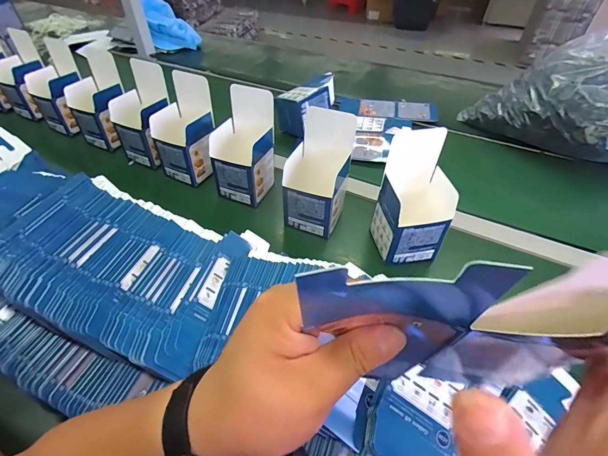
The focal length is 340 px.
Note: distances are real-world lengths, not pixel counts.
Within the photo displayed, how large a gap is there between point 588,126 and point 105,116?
91.3 cm

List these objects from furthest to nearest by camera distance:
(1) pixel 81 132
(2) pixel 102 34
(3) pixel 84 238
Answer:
(2) pixel 102 34, (1) pixel 81 132, (3) pixel 84 238

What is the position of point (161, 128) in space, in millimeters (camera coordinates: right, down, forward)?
(-275, -193, 629)

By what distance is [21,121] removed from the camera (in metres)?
0.819

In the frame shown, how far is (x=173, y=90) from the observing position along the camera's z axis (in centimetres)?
62.8

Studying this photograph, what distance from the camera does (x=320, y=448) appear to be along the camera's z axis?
12.92 inches

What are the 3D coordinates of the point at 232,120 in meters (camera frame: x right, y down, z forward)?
(-0.130, -0.193, 0.595)

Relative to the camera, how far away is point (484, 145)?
0.737 meters

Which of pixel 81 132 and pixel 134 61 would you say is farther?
pixel 81 132

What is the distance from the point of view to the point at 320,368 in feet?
0.554

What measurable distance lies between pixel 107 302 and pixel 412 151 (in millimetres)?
424

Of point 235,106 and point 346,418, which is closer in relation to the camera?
point 346,418

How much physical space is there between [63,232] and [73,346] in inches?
5.30

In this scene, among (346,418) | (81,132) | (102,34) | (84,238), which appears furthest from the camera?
(102,34)

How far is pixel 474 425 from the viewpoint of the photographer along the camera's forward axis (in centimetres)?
11.6

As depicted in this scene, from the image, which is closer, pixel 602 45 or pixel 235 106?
pixel 235 106

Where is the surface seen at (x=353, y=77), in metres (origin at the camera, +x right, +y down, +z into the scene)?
(0.137, -0.428, 0.957)

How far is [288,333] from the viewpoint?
17.2 cm

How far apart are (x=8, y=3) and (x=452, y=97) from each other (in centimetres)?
133.9

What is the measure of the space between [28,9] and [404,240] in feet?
6.647

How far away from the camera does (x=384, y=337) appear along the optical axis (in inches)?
7.29

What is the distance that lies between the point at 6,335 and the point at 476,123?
91.3 cm

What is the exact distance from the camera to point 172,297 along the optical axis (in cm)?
37.3
